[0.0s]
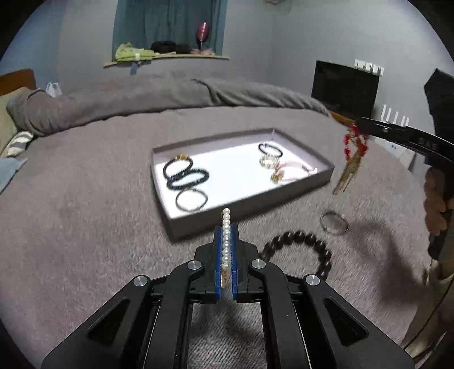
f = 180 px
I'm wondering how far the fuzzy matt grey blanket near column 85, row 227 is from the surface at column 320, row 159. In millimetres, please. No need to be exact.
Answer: distance from the surface at column 320, row 159 to the fuzzy matt grey blanket near column 85, row 227 is roughly 418 mm
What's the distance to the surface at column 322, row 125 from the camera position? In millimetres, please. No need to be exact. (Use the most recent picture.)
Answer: The surface at column 322, row 125 is at a depth of 637 mm.
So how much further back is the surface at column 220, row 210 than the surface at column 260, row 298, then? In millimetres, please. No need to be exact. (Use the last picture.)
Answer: The surface at column 220, row 210 is farther from the camera than the surface at column 260, row 298 by 129 mm.
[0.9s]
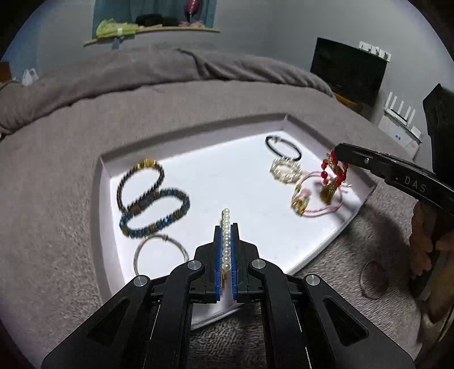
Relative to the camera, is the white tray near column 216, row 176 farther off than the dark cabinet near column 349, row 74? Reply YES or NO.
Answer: NO
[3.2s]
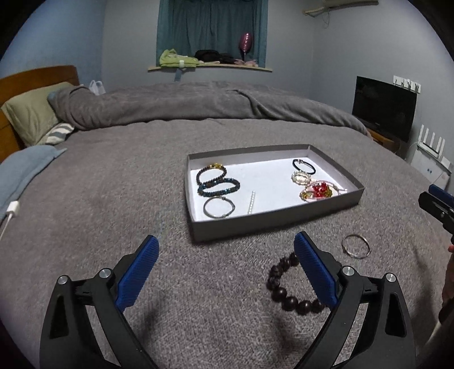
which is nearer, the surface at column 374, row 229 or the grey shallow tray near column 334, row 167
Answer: Depth-wise, of the surface at column 374, row 229 and the grey shallow tray near column 334, row 167, the nearer is the surface at column 374, row 229.
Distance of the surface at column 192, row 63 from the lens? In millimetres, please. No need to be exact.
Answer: Measured from the camera, the surface at column 192, row 63 is 1714 mm away.
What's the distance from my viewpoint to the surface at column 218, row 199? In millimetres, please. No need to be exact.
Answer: The estimated depth of the surface at column 218, row 199 from the camera is 275 mm.
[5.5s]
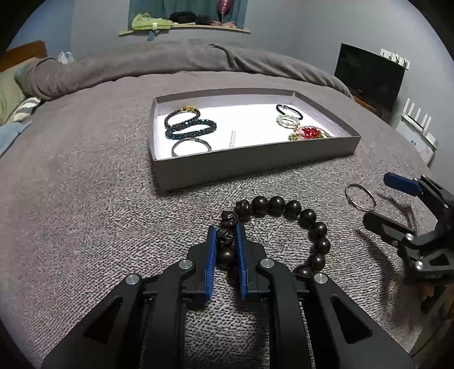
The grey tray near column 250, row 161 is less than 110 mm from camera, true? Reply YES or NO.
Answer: NO
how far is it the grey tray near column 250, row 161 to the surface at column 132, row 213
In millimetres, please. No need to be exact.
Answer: A straight line from the grey tray near column 250, row 161 to the surface at column 132, row 213 would be 115 mm long.
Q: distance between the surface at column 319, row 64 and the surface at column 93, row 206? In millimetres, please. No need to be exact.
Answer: Going straight from the surface at column 319, row 64 to the surface at column 93, row 206 covers 2250 mm.
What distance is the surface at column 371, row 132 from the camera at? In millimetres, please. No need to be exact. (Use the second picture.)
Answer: The surface at column 371, row 132 lies at roughly 428 mm from the camera.
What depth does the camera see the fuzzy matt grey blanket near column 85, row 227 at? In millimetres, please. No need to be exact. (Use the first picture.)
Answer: The camera depth at the fuzzy matt grey blanket near column 85, row 227 is 179 mm.
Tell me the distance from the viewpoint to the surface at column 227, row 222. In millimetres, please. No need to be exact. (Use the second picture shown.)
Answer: Seen from the camera, the surface at column 227, row 222 lies at a depth of 127 mm.
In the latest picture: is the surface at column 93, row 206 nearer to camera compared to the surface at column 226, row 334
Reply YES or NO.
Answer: NO
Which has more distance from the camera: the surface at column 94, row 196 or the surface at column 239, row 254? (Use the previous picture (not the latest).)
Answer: Comparing the surface at column 94, row 196 and the surface at column 239, row 254, the more distant object is the surface at column 94, row 196.
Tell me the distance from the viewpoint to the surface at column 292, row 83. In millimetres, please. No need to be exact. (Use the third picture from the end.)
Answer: The surface at column 292, row 83 sits 652 mm from the camera.
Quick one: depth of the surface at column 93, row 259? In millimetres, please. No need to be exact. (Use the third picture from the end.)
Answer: The image puts the surface at column 93, row 259 at a depth of 85 mm.
